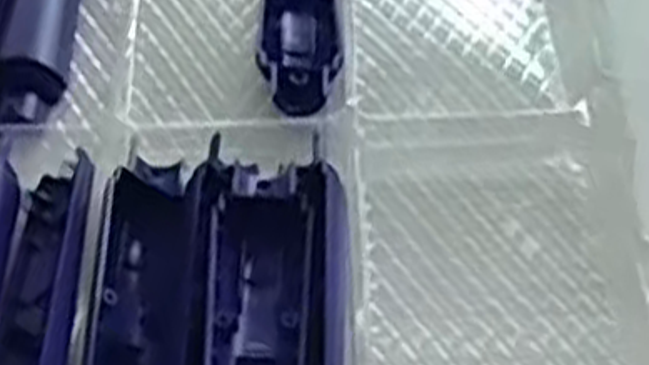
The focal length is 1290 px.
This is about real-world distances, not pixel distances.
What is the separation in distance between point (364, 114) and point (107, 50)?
0.454ft

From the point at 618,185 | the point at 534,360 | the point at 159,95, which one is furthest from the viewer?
the point at 159,95

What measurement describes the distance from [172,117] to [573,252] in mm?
195

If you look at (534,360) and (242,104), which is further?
(242,104)

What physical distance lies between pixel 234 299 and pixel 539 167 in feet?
0.503

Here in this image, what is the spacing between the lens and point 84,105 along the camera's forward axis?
60.3 cm

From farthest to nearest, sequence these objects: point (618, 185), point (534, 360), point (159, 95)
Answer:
point (159, 95)
point (618, 185)
point (534, 360)

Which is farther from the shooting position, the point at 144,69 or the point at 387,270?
the point at 144,69

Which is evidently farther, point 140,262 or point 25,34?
point 25,34

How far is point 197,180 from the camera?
52.6cm

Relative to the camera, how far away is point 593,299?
1.632 feet

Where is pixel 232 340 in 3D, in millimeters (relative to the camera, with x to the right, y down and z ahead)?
(-34, 58, 472)

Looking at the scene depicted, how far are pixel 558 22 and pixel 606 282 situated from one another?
0.165 metres

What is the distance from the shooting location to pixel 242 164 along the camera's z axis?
0.544 metres

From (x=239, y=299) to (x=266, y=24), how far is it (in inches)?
7.82

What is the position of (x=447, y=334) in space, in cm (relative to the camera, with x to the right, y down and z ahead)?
(4.7, 5.8, 49.1)

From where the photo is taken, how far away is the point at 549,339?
0.485 meters

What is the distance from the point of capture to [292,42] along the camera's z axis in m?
0.622

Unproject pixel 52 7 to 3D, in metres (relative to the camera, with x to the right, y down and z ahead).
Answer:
(-0.137, -0.088, 0.650)

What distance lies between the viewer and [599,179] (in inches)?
21.26

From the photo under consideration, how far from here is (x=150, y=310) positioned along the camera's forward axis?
0.498 metres

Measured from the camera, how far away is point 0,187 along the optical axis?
515mm

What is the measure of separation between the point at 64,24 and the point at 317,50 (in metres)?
0.131
